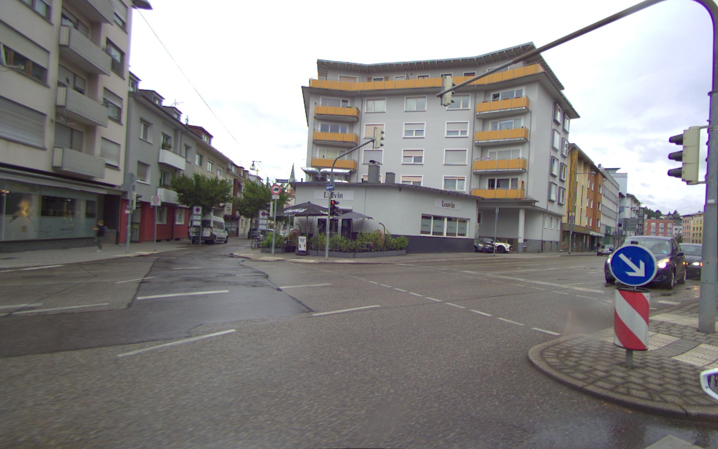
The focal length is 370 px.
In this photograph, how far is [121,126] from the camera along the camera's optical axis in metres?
24.1

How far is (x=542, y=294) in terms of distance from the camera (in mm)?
9505

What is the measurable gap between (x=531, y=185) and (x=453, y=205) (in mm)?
12931

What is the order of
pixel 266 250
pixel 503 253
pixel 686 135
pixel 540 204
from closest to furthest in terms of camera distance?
pixel 686 135, pixel 266 250, pixel 503 253, pixel 540 204

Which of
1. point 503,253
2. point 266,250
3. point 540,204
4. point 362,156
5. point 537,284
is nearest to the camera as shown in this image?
point 537,284

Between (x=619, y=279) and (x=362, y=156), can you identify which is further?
(x=362, y=156)

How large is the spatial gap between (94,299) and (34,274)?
5.68 m

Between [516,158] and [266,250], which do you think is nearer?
[266,250]

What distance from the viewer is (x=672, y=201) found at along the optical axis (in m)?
3.69

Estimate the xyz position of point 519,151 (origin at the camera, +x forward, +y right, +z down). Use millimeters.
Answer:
(35548, 15234, -7004)

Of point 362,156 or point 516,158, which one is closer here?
point 516,158

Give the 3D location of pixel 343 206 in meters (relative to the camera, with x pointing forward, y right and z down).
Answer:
(24.58, -1.20, -1.31)

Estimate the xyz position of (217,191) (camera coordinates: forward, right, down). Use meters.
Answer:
(30.35, -11.93, -2.84)

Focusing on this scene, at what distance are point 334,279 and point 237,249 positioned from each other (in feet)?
52.7

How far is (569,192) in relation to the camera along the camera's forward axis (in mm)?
45423

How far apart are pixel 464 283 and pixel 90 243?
73.6ft

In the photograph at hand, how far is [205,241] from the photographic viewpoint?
3249cm

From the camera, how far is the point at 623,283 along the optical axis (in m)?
4.00

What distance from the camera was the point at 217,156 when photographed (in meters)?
47.4

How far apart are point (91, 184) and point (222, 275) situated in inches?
627

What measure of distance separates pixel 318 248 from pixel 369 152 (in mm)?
21689

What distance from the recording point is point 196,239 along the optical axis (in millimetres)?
32520

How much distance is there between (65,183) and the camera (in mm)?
19003
